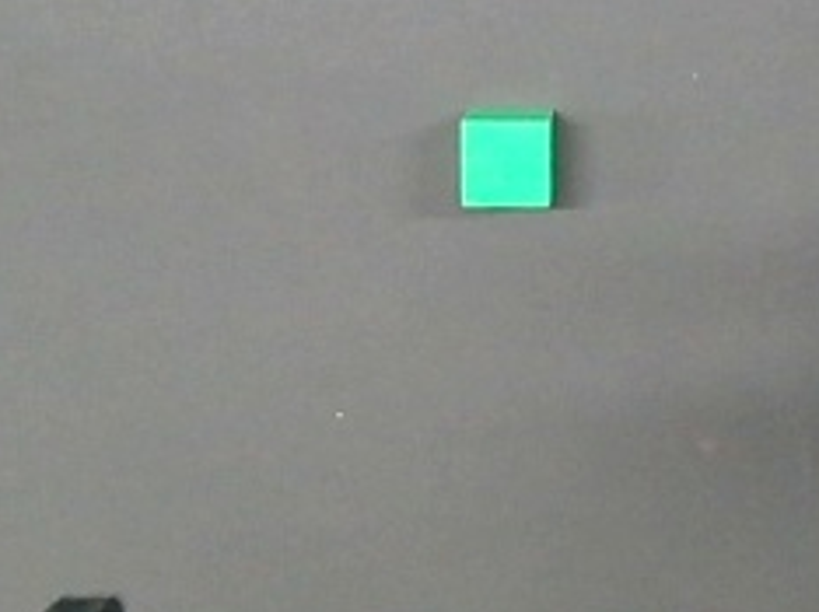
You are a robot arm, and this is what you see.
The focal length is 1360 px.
> distance camera the green cube seen at (509, 141)
(in m) Number only.
0.533
> Let's figure out how wide the green cube seen at (509, 141) is. (in m) Number only.
0.036
